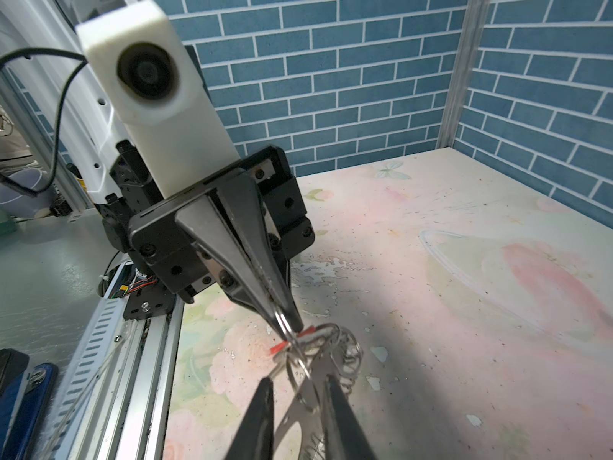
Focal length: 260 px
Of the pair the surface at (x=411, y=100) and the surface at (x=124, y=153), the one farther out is the surface at (x=411, y=100).
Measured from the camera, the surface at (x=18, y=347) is 34.3 cm away.
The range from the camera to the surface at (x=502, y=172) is 66.8 cm.
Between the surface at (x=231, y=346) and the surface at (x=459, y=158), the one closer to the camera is the surface at (x=231, y=346).
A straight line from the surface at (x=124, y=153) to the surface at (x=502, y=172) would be 78.8 cm long.
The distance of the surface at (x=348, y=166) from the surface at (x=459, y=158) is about 28.7 cm.
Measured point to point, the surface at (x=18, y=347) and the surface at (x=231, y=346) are 31.8 cm apart.
